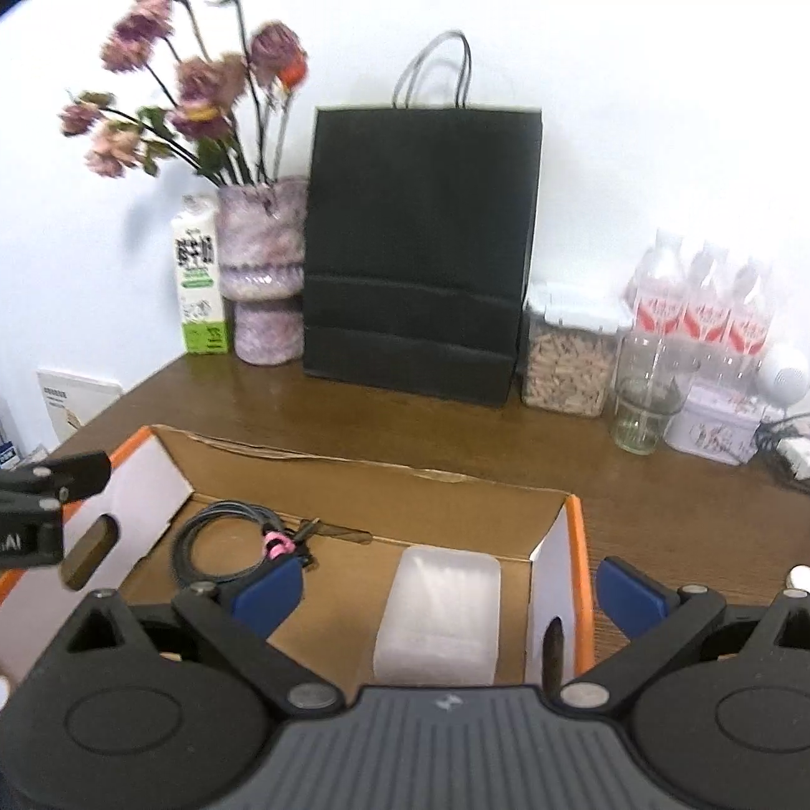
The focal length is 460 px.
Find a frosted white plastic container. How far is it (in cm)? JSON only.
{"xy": [437, 637], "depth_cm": 23.2}
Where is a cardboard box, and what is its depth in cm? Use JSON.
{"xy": [167, 471], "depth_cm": 33.0}
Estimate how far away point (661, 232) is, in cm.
45.2
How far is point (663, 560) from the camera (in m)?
0.345
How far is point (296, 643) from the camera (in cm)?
26.1
